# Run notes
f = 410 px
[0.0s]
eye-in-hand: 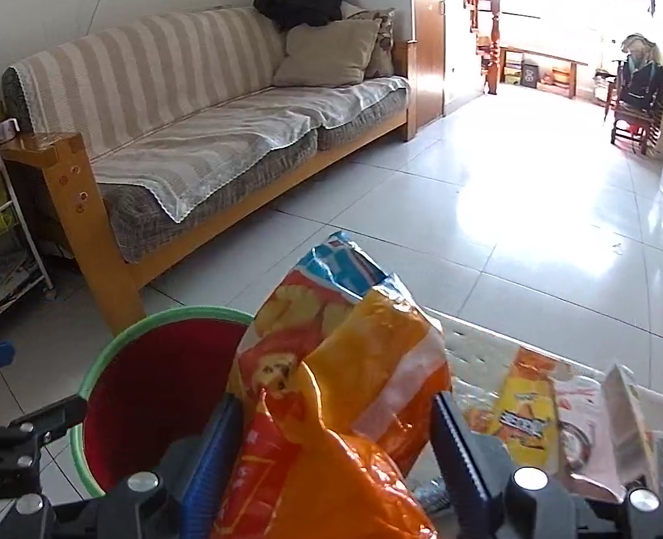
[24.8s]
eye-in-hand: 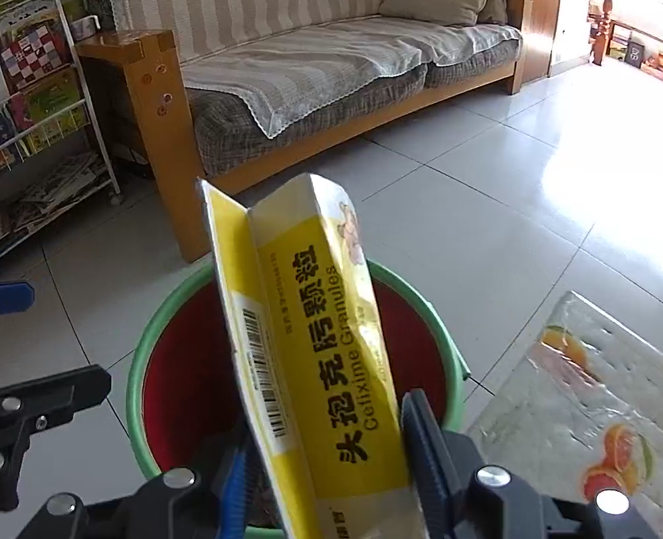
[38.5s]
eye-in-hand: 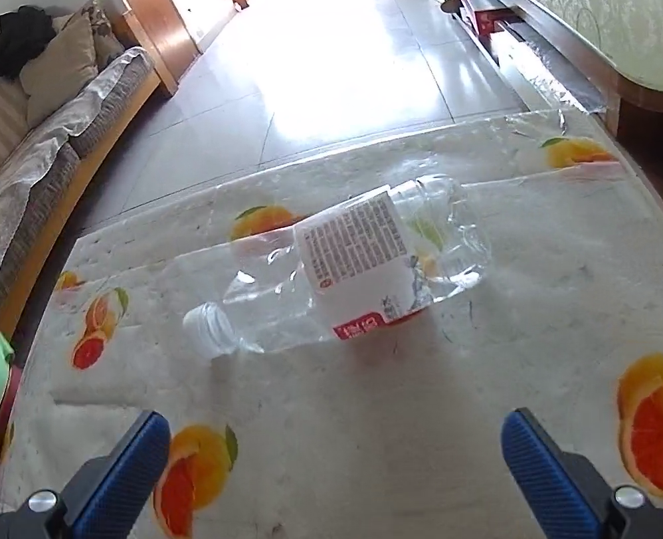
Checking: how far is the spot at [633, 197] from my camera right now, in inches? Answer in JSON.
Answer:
{"estimate_in": 8.2}
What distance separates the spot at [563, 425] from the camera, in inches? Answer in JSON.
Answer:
{"estimate_in": 6.0}
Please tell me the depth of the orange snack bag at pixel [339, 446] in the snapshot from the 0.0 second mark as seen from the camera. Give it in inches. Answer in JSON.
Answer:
{"estimate_in": 3.5}
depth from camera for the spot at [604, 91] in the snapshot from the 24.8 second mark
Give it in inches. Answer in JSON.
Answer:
{"estimate_in": 86.4}
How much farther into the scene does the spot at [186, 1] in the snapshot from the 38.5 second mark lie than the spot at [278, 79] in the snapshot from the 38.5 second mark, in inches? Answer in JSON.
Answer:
{"estimate_in": 28.2}
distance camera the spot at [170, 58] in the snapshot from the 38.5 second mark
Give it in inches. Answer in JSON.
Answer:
{"estimate_in": 82.1}
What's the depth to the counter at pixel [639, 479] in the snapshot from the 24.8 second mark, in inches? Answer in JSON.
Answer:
{"estimate_in": 8.3}
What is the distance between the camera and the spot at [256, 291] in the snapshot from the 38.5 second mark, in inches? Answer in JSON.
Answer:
{"estimate_in": 9.2}
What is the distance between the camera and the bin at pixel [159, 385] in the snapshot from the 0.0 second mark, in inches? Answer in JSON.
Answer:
{"estimate_in": 17.1}
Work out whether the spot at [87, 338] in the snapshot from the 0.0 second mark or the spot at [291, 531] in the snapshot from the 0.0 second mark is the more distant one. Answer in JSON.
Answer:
{"estimate": "spot at [87, 338] in the snapshot from the 0.0 second mark"}
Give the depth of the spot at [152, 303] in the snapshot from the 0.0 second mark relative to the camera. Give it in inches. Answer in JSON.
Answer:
{"estimate_in": 47.0}
